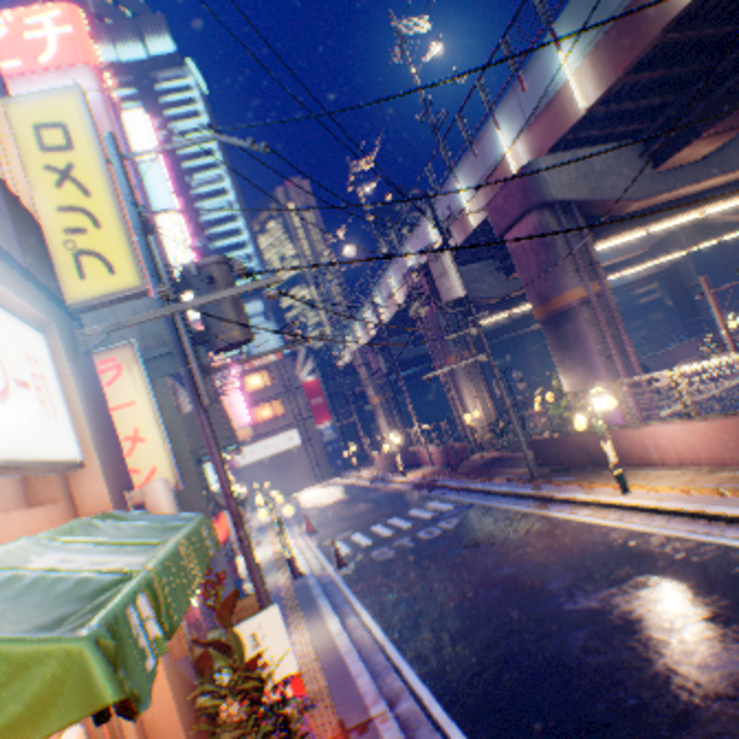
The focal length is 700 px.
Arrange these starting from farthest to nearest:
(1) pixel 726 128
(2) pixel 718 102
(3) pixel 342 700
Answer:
1. (1) pixel 726 128
2. (2) pixel 718 102
3. (3) pixel 342 700

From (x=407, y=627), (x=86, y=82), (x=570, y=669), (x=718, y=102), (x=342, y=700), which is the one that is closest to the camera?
(x=570, y=669)

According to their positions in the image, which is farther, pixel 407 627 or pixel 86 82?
pixel 86 82

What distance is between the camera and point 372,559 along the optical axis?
20.5 meters

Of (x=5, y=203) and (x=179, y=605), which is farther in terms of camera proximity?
(x=5, y=203)

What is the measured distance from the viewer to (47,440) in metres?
5.87

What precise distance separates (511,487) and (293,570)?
6983mm

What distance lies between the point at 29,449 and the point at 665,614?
774 cm

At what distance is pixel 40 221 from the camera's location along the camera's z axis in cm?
803

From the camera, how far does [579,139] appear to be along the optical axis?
806 inches

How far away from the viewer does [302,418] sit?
6651 centimetres

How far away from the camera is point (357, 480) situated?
51.7 m

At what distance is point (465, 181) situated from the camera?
2740cm

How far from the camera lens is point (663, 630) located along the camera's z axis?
8.66 m

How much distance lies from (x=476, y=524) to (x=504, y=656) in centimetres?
975

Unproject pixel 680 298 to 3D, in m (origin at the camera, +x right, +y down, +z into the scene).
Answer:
(29.51, -6.84, 62.86)

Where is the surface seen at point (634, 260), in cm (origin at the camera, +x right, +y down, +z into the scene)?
(1518, -625, 3804)

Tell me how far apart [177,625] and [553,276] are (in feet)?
65.0

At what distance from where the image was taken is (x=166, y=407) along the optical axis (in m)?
19.7

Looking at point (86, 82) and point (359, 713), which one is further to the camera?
point (86, 82)

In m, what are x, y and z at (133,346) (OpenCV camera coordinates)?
(-5.00, -0.59, 15.98)

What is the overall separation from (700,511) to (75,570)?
37.3ft

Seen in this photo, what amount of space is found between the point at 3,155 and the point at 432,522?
57.2 ft
